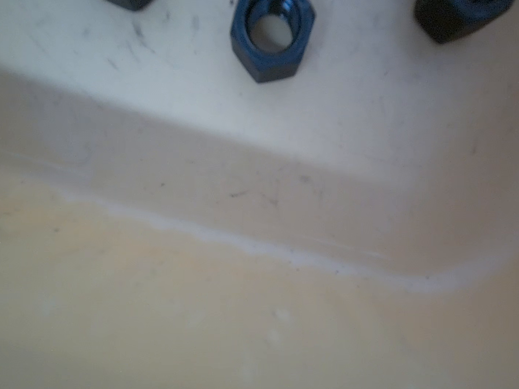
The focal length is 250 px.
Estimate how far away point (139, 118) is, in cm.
7.9
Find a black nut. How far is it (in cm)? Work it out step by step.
Pixel: (268, 66)
Opposite edges: (231, 41), (308, 41)
Size in the image = 308 - 231 = 77 px
True size ≈ 2.1 cm
Depth = focal length * true size / size in the image = 250 * 2.1 / 77 = 6.8 cm
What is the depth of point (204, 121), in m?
0.080
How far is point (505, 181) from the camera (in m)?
0.082
